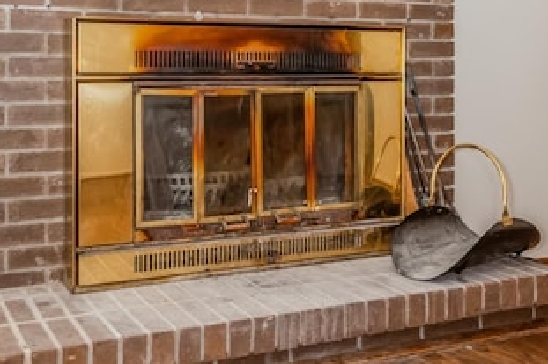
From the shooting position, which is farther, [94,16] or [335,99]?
[335,99]

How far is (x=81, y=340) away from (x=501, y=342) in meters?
1.25

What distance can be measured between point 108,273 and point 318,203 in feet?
2.43

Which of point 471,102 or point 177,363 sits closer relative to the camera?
point 177,363

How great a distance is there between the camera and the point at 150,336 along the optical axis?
183 cm

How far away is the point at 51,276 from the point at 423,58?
5.09ft

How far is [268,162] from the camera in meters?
2.41

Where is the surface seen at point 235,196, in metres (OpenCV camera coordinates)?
(-0.12, 0.04, 2.37)

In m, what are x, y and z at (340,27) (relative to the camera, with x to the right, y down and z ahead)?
(0.23, -0.52, 2.49)

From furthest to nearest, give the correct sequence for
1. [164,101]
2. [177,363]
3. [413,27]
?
[413,27] > [164,101] > [177,363]

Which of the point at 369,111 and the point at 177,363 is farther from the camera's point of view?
the point at 369,111

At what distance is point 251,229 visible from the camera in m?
2.39

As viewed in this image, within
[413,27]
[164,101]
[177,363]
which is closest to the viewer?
[177,363]

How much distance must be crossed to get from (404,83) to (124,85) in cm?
102

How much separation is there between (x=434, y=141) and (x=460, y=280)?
0.68 metres

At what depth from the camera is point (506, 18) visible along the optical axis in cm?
301

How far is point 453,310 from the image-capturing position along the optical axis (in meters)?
2.26

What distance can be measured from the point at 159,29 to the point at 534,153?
1.74 metres

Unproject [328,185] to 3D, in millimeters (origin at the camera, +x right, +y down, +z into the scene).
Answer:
(182, 9, 2533)

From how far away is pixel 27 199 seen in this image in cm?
215

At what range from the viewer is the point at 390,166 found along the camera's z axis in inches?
103

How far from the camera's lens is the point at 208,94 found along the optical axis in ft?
7.49

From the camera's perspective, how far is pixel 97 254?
2152mm
